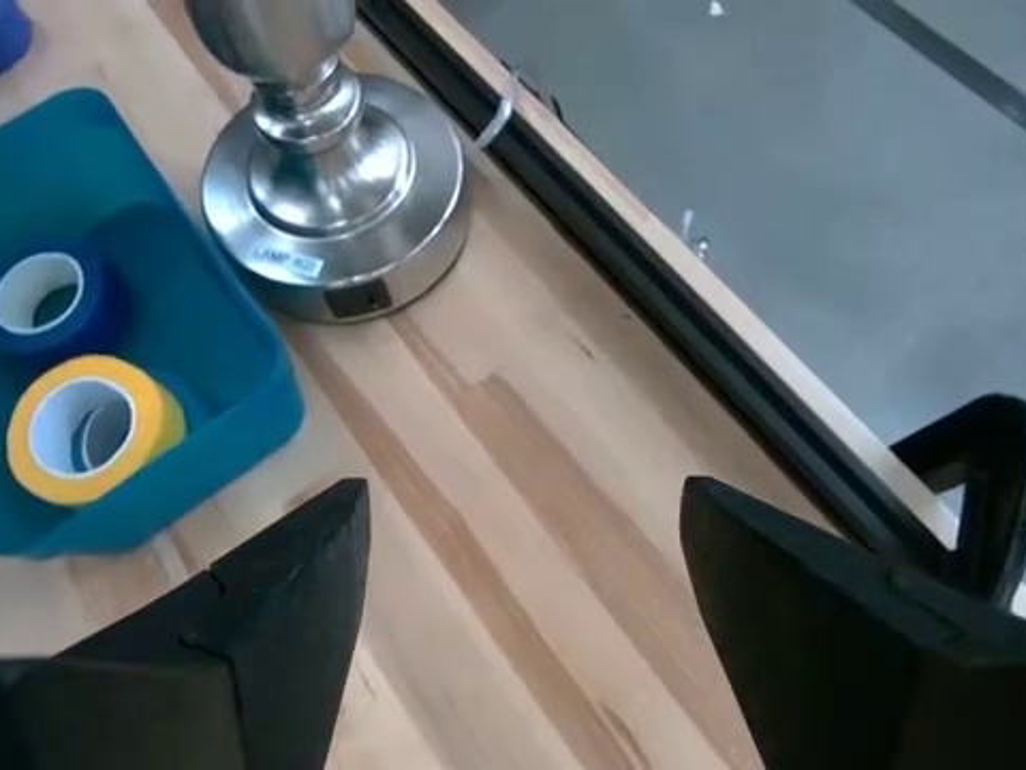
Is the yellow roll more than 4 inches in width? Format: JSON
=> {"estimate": false}
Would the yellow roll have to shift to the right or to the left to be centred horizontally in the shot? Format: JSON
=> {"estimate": "right"}
